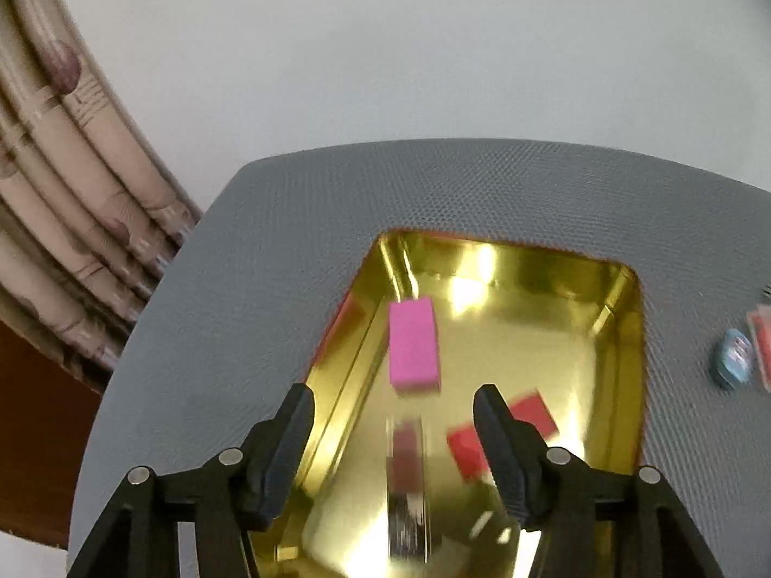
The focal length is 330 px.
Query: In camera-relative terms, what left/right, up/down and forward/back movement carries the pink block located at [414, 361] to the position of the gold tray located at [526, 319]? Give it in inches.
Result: right: 3.0, then up: 1.0, then forward: 0.4
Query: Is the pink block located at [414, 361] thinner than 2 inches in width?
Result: yes
